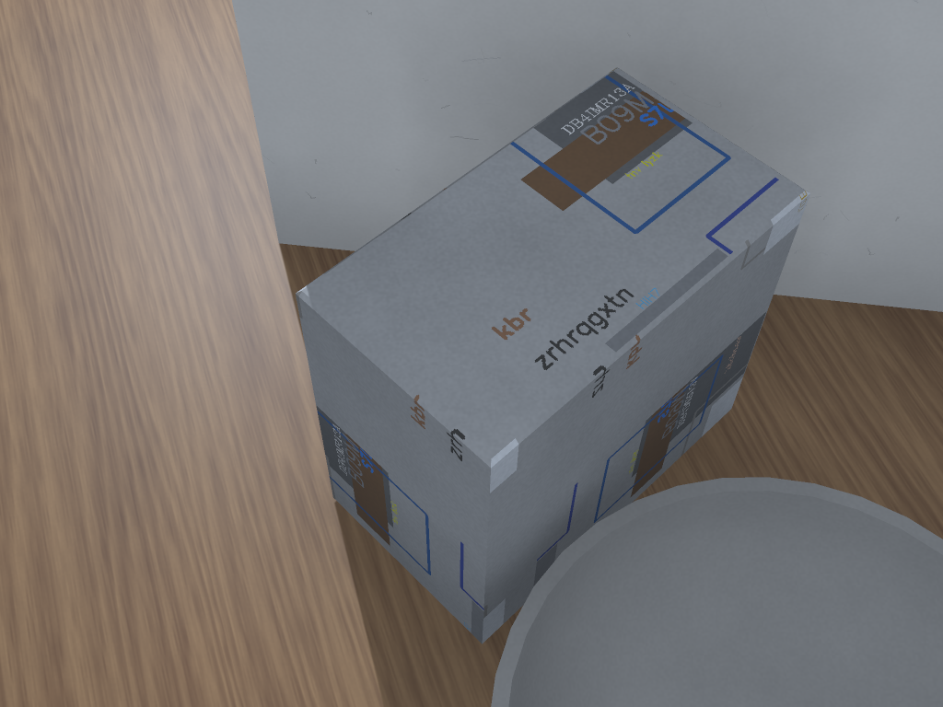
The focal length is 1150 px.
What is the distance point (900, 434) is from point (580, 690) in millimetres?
100

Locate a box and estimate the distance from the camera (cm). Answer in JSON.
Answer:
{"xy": [543, 339], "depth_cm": 18.7}

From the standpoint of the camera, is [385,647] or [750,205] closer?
[750,205]

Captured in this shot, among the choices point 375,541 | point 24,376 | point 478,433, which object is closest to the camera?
point 478,433

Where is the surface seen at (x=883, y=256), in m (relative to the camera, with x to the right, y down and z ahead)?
(0.097, -0.023, 0.271)

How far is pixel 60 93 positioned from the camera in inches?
12.81

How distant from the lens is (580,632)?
0.725ft

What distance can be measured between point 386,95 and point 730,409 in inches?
4.15

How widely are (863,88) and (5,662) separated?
20.7 cm

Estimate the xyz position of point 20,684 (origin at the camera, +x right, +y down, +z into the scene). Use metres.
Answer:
(-0.089, 0.066, 0.229)

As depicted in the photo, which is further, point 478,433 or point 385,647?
point 385,647

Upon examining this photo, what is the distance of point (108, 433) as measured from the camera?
262mm

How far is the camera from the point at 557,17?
0.226 m

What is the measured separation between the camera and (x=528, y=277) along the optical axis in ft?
0.638

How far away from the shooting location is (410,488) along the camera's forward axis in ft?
0.685

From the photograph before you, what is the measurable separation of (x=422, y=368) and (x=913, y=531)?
0.103 metres

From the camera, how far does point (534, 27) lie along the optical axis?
229mm

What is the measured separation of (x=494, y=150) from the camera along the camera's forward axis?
258mm
